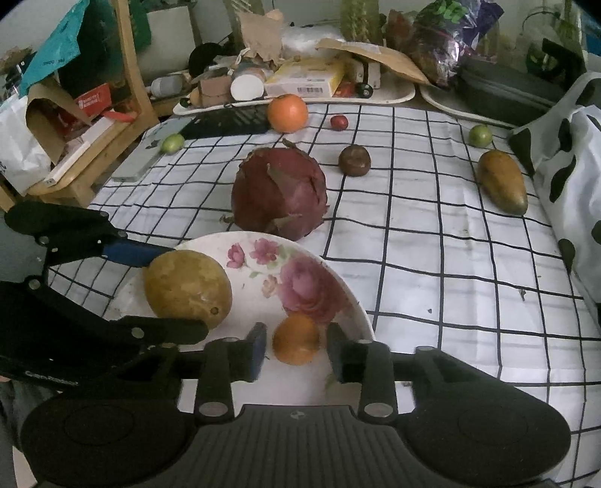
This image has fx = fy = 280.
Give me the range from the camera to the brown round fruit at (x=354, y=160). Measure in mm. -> Approx. 255mm
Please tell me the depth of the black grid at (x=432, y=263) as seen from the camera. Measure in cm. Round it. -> Approx. 20cm
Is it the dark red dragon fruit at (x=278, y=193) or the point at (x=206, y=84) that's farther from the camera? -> The point at (x=206, y=84)
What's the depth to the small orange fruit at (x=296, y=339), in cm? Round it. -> Approx. 14cm
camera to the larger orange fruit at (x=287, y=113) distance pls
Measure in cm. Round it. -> Approx. 30cm
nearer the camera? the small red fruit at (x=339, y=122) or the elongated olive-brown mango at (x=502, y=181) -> The elongated olive-brown mango
